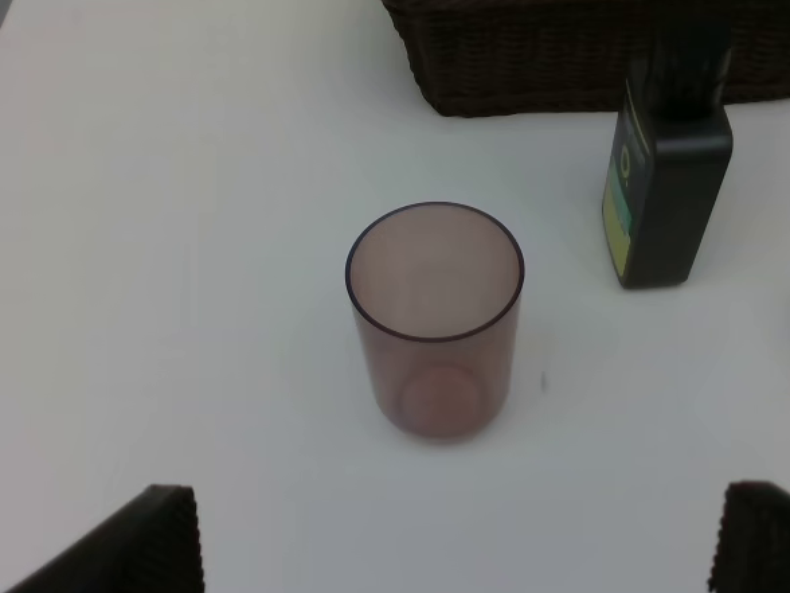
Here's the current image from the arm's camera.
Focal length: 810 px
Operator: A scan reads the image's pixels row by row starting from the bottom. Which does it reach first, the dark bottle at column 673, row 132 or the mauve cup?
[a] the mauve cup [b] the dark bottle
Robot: [a]
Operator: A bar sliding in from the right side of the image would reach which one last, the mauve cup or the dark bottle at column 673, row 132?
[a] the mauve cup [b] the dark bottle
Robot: [a]
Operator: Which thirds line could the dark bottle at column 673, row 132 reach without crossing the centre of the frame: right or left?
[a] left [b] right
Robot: [b]
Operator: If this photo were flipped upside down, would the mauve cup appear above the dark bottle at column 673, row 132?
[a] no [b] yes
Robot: [b]
